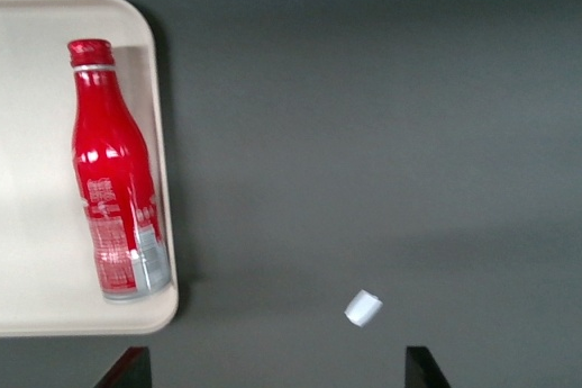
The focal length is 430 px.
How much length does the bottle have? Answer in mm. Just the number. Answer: 183
